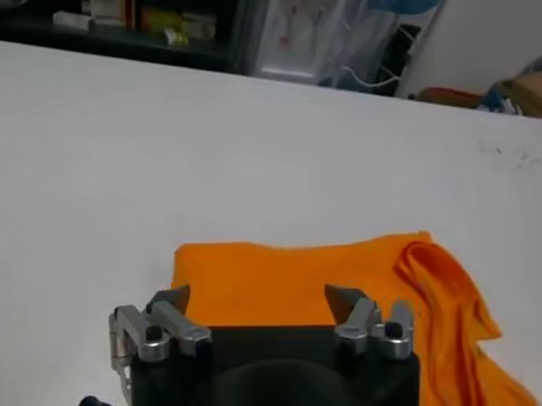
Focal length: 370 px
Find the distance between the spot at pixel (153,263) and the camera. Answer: Approximately 31 centimeters.
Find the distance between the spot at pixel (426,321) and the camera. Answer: Approximately 31 centimeters.
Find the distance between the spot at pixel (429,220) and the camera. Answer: Approximately 46 centimeters.
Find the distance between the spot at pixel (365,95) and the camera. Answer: Approximately 69 centimeters.
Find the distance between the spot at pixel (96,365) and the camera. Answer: Approximately 23 centimeters.
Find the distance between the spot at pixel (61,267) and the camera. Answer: Approximately 28 centimeters.
